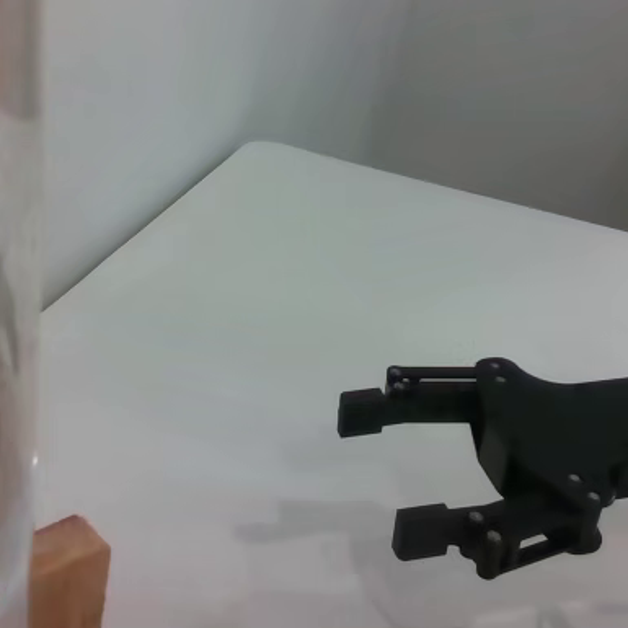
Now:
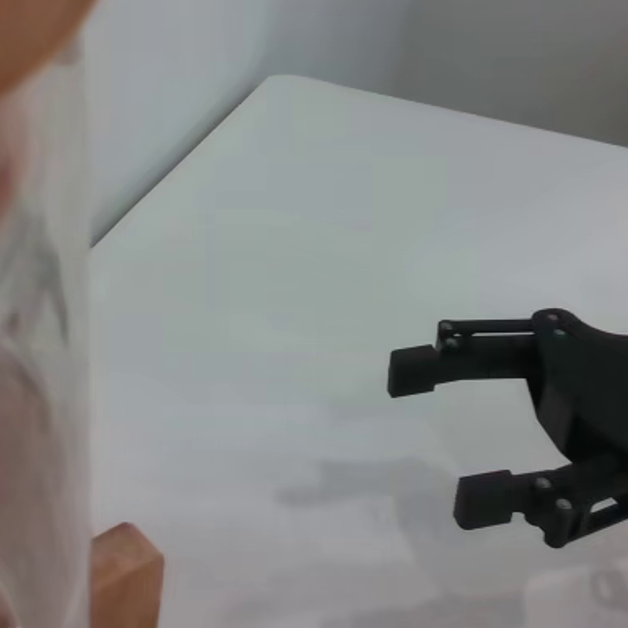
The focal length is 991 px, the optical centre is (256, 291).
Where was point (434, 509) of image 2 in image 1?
[386, 552]
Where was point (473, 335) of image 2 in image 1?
[420, 380]
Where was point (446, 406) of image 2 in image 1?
[401, 453]
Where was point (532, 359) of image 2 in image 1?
[474, 404]
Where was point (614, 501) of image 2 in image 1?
[544, 537]
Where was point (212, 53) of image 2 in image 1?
[194, 115]
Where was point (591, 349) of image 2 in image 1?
[529, 395]
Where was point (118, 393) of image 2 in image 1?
[86, 433]
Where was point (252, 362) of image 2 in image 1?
[217, 407]
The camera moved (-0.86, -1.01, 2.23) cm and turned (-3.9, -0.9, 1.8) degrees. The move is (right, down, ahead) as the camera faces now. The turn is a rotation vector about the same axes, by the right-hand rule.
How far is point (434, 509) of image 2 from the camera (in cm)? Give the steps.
In image 1: (386, 552)
Lens distortion: small
Corrected for the turn = (386, 552) rotated by (3.9, 0.9, -1.8) degrees = (407, 477)
Parallax in y = 477 - 509 = -32 px
Pixels from centre = 477 - 291 = 186 px
Depth = (focal length * move down - pixels from centre * move ahead) / parallax = (991 * (-1.01) - 186 * 2.23) / (-32) = (-1000.91 - 414.78) / (-32) = -1415.69 / (-32) = 44.2 cm
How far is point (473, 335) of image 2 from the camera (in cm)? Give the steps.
In image 1: (420, 380)
Lens distortion: small
Corrected for the turn = (420, 380) rotated by (3.9, 0.9, -1.8) degrees = (437, 307)
Parallax in x = 437 - 473 = -36 px
Pixels from centre = 437 - 256 = 181 px
Depth = (focal length * move right - pixels from centre * move ahead) / parallax = (991 * (-0.86) - 181 * 2.23) / (-36) = (-852.26 - 403.63) / (-36) = -1255.89 / (-36) = 34.9 cm
